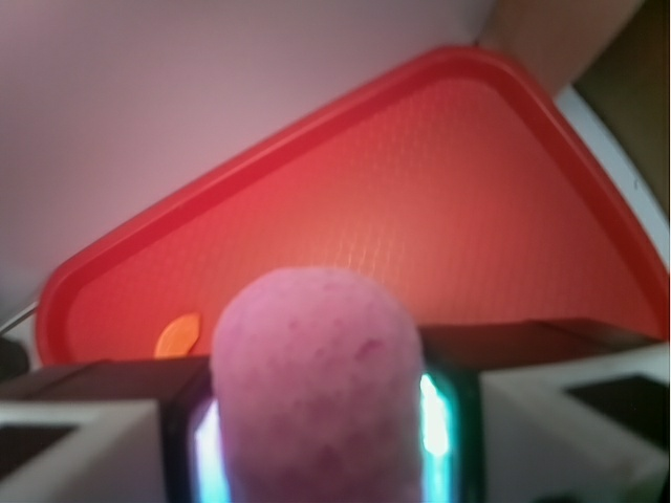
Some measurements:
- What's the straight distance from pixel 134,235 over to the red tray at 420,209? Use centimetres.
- About 20.6 centimetres.
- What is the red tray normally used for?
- It is normally used for carrying or holding items such as food and dishes.
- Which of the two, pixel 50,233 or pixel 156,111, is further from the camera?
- The farther one is pixel 50,233.
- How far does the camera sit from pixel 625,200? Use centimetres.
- That's 21.8 centimetres.
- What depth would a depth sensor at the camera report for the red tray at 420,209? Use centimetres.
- Estimated at 24.2 centimetres.
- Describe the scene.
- A red tray with a raised rim and textured base lies on a pale surface. A small orange piece sits on it near the left side. In the foreground, a blurry pink object with a rounded top is between the dark and grey parts of the gripper.
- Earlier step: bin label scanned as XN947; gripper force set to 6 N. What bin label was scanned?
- XN947
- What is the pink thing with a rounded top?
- It looks like a soft, foam-like object with small pits in its surface, though exactly what it is isn't clear.
